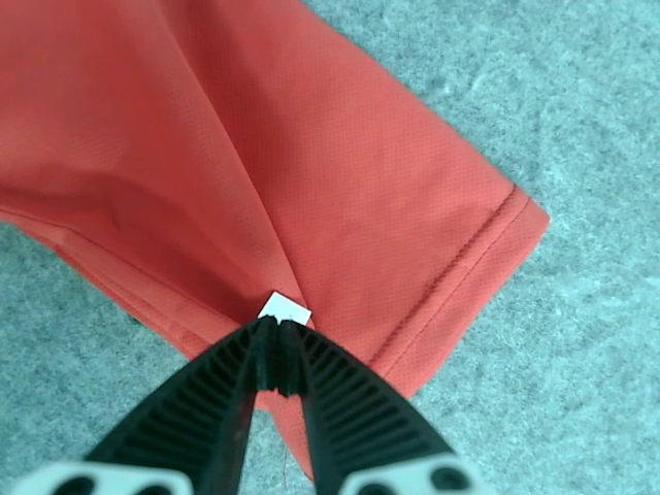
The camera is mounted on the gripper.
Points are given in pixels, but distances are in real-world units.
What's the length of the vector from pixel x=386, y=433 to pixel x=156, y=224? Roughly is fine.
110 mm.
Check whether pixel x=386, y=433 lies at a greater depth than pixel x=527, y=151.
No.
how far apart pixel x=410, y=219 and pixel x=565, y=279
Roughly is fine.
69 mm.
